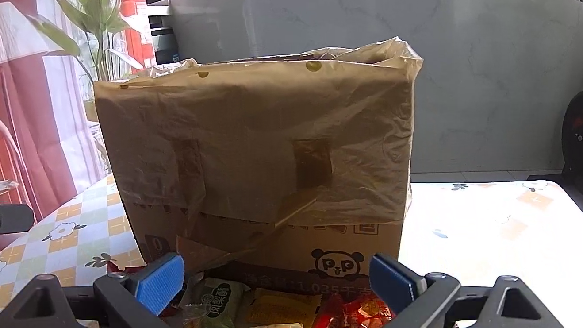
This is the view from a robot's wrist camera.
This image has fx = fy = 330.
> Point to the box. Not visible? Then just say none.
column 260, row 167
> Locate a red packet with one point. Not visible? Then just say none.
column 348, row 320
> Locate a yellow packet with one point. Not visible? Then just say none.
column 284, row 304
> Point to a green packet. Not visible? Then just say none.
column 218, row 304
